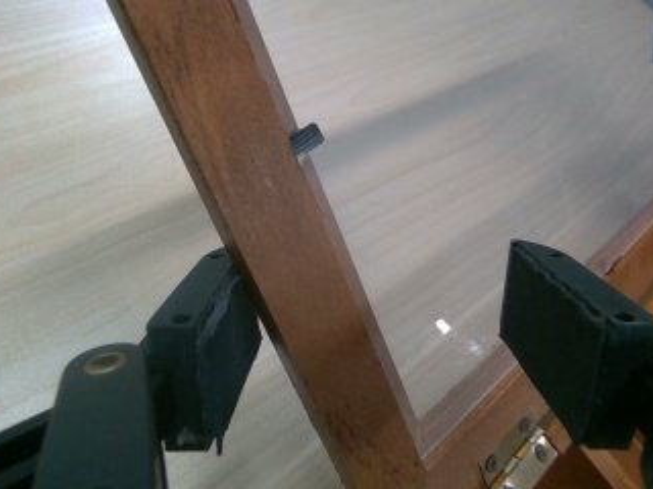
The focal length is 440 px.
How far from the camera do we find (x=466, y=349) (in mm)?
189

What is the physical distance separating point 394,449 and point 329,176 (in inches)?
5.75

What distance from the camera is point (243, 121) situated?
7.7 cm

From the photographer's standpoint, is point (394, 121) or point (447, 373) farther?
point (394, 121)

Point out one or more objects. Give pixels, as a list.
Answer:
- pane [500, 176]

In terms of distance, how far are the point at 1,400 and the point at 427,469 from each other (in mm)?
130

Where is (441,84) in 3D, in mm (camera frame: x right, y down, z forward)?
(72, -100, 273)

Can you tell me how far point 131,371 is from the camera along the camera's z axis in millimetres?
63

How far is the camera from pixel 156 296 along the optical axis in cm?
16.6

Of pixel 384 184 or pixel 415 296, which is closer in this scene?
pixel 415 296

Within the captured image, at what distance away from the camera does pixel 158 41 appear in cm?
7.0

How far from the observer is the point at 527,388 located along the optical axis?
118 mm

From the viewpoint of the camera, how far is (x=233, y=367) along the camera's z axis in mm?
81

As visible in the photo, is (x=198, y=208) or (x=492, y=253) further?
(x=492, y=253)

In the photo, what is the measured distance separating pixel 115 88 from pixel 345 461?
19.5 cm

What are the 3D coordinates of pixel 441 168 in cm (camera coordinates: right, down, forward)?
(6.3, -4.1, 23.8)

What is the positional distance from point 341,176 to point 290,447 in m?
0.123

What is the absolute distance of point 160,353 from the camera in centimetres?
6.8
